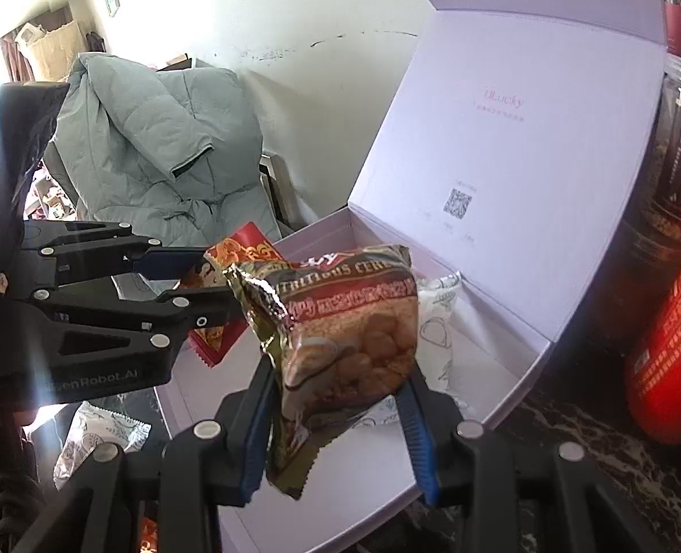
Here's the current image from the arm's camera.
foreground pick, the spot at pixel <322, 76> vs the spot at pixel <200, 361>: the spot at pixel <200, 361>
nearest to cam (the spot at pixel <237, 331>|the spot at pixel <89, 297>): the spot at pixel <89, 297>
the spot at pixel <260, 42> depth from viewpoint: 24 in
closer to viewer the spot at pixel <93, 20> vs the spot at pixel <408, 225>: the spot at pixel <408, 225>
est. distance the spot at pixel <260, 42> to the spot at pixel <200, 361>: 26 in
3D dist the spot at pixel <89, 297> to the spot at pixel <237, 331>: 3 in
